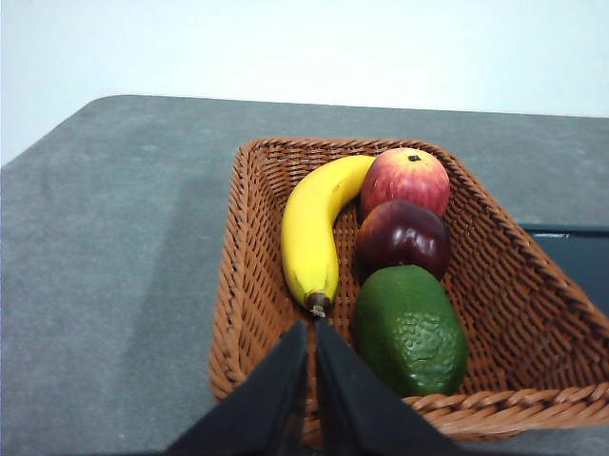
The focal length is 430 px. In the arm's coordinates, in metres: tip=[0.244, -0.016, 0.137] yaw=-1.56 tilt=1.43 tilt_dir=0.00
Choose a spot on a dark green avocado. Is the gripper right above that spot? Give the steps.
Dark green avocado: at (411, 331)
Going straight down, the gripper lands: below the picture
Offset right in the picture ≈ 0.050 m
Offset up in the picture ≈ 0.066 m
Picture right, in the arm's axes = (cos(yaw), sin(yaw)) = (cos(-1.56), sin(-1.56)) = (0.011, -1.000)
Picture up, in the arm's axes = (-sin(yaw), cos(yaw)) = (1.000, 0.011)
Move = offset right × picture right + offset up × picture up = 0.050 × (0.011, -1.000) + 0.066 × (1.000, 0.011) = (0.067, -0.049) m
New position = tip + move = (0.244, -0.016) + (0.067, -0.049) = (0.311, -0.065) m
Length of the move = √(0.067² + (-0.049)²) = 0.083 m
Lined up (within 0.02 m)? 0.083 ≥ 0.02, so no
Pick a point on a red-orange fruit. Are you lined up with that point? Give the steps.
Red-orange fruit: at (406, 179)
Going straight down, the gripper lands: below the picture
Offset right in the picture ≈ 0.071 m
Offset up in the picture ≈ 0.207 m
Picture right, in the arm's axes = (cos(yaw), sin(yaw)) = (cos(-1.56), sin(-1.56)) = (0.011, -1.000)
Picture up, in the arm's axes = (-sin(yaw), cos(yaw)) = (1.000, 0.011)
Move = offset right × picture right + offset up × picture up = 0.071 × (0.011, -1.000) + 0.207 × (1.000, 0.011) = (0.208, -0.069) m
New position = tip + move = (0.244, -0.016) + (0.208, -0.069) = (0.452, -0.085) m
Length of the move = √(0.208² + (-0.069)²) = 0.219 m
Lined up (within 0.02 m)? 0.219 ≥ 0.02, so no
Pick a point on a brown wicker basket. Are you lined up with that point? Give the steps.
Brown wicker basket: at (252, 275)
Going straight down, the gripper lands: below the picture
Offset right in the picture ≈ -0.032 m
Offset up in the picture ≈ 0.109 m
Picture right, in the arm's axes = (cos(yaw), sin(yaw)) = (cos(-1.56), sin(-1.56)) = (0.011, -1.000)
Picture up, in the arm's axes = (-sin(yaw), cos(yaw)) = (1.000, 0.011)
Move = offset right × picture right + offset up × picture up = -0.032 × (0.011, -1.000) + 0.109 × (1.000, 0.011) = (0.109, 0.033) m
New position = tip + move = (0.244, -0.016) + (0.109, 0.033) = (0.353, 0.017) m
Length of the move = √(0.109² + 0.033²) = 0.114 m
Lined up (within 0.02 m)? 0.114 ≥ 0.02, so no
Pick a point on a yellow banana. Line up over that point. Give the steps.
Yellow banana: at (314, 223)
Going straight down, the gripper lands: below the picture
Offset right in the picture ≈ 0.003 m
Offset up in the picture ≈ 0.171 m
Picture right, in the arm's axes = (cos(yaw), sin(yaw)) = (cos(-1.56), sin(-1.56)) = (0.011, -1.000)
Picture up, in the arm's axes = (-sin(yaw), cos(yaw)) = (1.000, 0.011)
Move = offset right × picture right + offset up × picture up = 0.003 × (0.011, -1.000) + 0.171 × (1.000, 0.011) = (0.171, -0.001) m
New position = tip + move = (0.244, -0.016) + (0.171, -0.001) = (0.415, -0.017) m
Length of the move = √(0.171² + (-0.001)²) = 0.171 m
Lined up already (within 0.02 m)? 0.171 ≥ 0.02, so no
